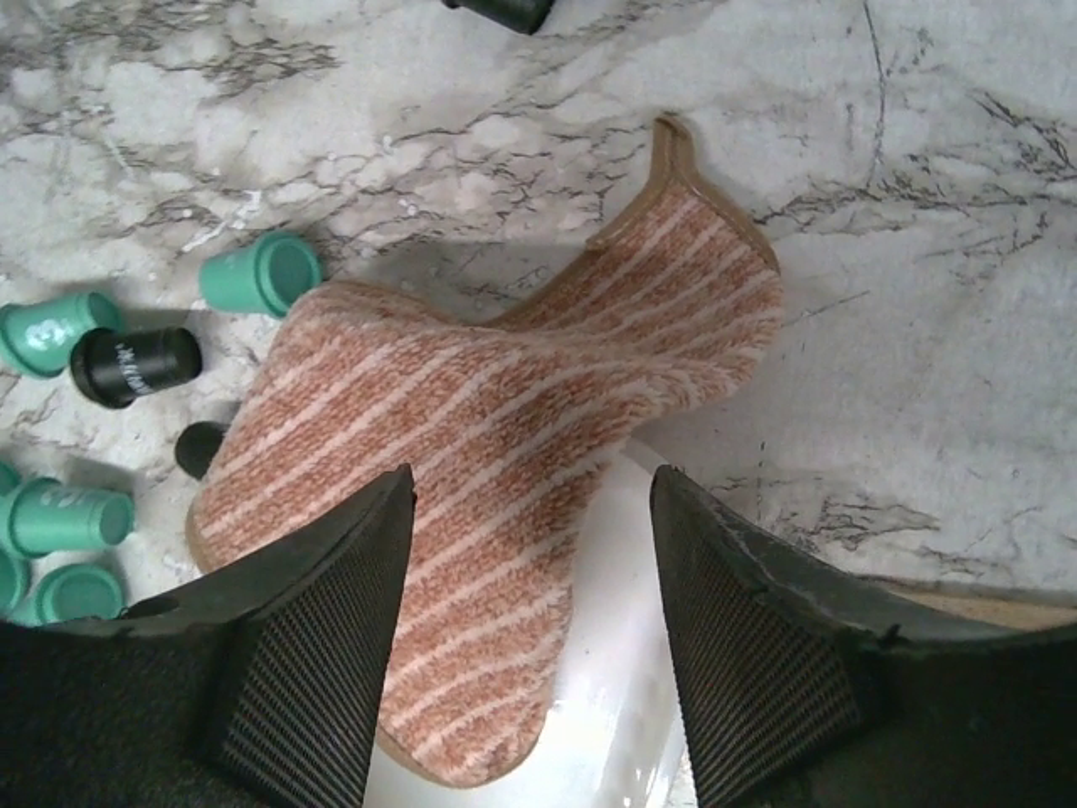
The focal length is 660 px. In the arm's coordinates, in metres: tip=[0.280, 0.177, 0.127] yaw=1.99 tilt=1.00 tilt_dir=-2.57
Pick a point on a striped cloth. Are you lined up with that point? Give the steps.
Striped cloth: at (505, 404)
Where the gripper would land, going straight down: (556, 486)
Error right in the picture ~ -0.014 m
Error up in the picture ~ 0.023 m
Picture right, in the arm's axes = (cos(yaw), sin(yaw)) = (cos(1.99), sin(1.99)) = (-0.407, 0.913)
Picture up, in the arm's axes = (-sin(yaw), cos(yaw)) = (-0.913, -0.407)
Move = error right * picture right + error up * picture up = -0.014 * (-0.407, 0.913) + 0.023 * (-0.913, -0.407) = (-0.015, -0.022) m
Target = tip + move = (0.280, 0.177) + (-0.015, -0.022) = (0.265, 0.155) m
Length of the move = sqrt((-0.015)**2 + (-0.022)**2) = 0.027 m
Lined up (within 0.02 m)? 0.027 >= 0.02, so no
